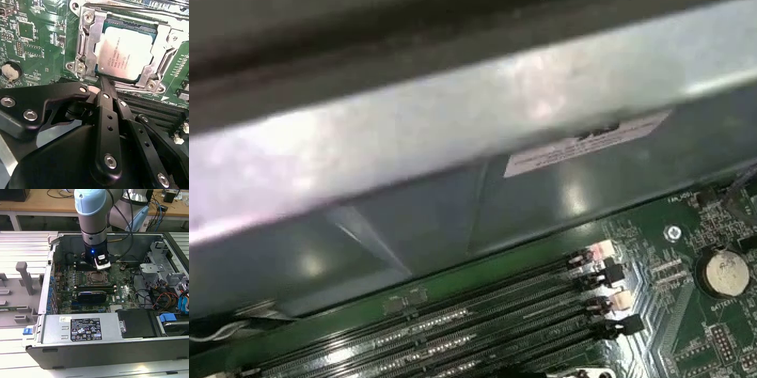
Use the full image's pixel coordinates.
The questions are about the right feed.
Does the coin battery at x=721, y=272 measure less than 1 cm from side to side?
no
